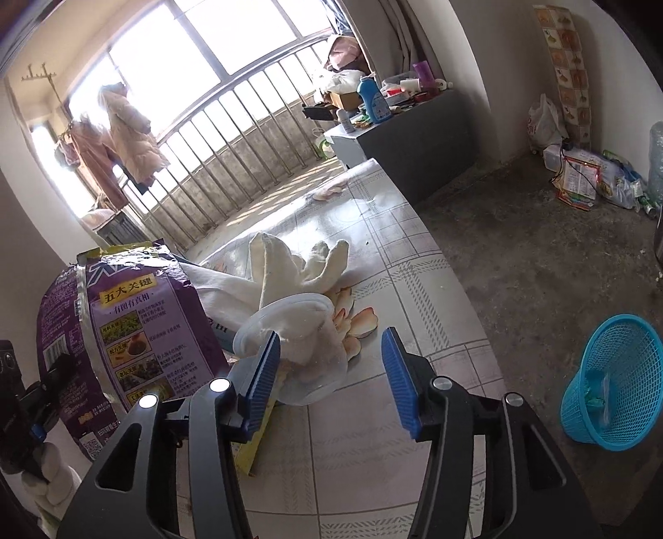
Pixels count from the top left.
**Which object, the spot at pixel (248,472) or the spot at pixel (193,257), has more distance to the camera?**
the spot at pixel (193,257)

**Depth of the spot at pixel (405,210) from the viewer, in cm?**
29.9 centimetres

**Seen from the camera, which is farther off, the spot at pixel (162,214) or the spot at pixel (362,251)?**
the spot at pixel (162,214)

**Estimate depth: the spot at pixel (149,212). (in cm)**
208.7 centimetres

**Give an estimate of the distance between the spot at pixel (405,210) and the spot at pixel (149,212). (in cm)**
269.0 centimetres

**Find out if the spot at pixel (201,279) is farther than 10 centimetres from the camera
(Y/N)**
Y

